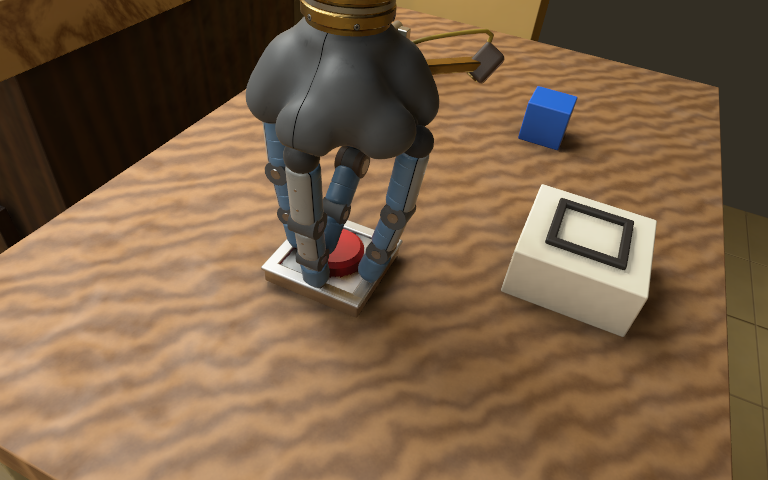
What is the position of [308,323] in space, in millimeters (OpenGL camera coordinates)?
(-62, -68, -451)

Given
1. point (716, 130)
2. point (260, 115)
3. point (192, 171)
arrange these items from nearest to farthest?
1. point (260, 115)
2. point (192, 171)
3. point (716, 130)

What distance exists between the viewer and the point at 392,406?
1.317 feet

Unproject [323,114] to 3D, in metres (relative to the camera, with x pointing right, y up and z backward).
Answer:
(-0.036, 0.075, -0.329)

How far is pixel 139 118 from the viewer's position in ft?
2.87

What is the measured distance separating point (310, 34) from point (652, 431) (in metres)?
0.37

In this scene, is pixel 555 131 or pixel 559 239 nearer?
pixel 559 239

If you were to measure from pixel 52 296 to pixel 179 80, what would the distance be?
1.908 ft

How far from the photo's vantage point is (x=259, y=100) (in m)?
0.36

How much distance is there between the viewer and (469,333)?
1.503 ft

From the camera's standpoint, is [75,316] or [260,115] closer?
[260,115]

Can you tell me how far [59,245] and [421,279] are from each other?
1.067ft

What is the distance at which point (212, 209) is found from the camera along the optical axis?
21.46 inches

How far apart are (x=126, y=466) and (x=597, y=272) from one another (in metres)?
0.37

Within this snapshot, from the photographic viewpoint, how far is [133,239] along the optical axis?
0.50 m

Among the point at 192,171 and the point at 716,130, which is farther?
the point at 716,130

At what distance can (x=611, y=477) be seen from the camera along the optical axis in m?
0.38

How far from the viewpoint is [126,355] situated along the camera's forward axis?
0.41 m

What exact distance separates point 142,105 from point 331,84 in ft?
2.17

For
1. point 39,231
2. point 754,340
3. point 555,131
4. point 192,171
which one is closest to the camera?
point 39,231

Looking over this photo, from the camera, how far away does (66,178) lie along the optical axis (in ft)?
2.58

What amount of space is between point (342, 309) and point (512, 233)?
0.668ft

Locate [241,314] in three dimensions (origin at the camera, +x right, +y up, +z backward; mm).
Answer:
(-117, -61, -452)
